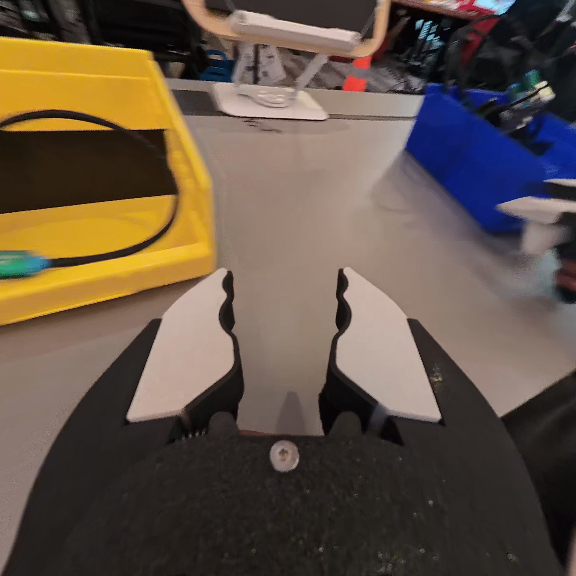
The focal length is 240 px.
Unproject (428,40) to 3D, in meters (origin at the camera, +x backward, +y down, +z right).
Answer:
(-3.974, -4.062, 2.311)

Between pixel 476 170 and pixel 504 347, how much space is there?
11.37 inches

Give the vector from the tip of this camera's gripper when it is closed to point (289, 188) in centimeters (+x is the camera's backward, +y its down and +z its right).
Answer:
(-21.1, -13.6, 0.3)

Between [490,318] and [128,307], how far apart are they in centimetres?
37.2

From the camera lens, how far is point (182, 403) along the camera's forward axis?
2.45 inches

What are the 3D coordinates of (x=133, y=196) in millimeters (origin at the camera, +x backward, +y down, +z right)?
(-280, -106, -179)

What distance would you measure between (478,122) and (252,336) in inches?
18.26

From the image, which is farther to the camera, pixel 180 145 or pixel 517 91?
pixel 517 91

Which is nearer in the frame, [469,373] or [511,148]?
[469,373]

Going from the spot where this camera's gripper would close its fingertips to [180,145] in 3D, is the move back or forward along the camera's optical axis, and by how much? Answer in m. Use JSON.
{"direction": "forward", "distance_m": 0.055}

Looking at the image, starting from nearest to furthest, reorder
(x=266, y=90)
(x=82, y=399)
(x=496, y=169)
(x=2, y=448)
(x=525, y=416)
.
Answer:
(x=82, y=399) → (x=2, y=448) → (x=525, y=416) → (x=496, y=169) → (x=266, y=90)

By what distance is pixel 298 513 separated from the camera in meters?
0.04

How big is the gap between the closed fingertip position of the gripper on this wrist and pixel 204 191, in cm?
8.1

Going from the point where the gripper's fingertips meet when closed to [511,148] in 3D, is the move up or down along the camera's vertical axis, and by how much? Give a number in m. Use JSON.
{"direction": "up", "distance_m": 0.182}

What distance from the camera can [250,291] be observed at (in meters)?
0.24

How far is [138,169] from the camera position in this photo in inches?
10.21

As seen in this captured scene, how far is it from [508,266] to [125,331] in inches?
18.14

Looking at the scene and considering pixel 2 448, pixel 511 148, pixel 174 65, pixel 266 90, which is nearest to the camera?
pixel 2 448

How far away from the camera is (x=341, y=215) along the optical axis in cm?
33.8

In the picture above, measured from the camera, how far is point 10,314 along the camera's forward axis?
15.9cm

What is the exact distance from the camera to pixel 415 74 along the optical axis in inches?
150.94

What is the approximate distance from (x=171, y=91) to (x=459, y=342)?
64.8 centimetres

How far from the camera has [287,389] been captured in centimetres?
19.3

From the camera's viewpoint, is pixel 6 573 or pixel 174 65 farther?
pixel 174 65

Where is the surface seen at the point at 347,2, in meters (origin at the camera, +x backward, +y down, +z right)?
(-0.387, -0.457, 0.096)

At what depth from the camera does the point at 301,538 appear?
39 millimetres

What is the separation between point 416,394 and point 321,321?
170 mm
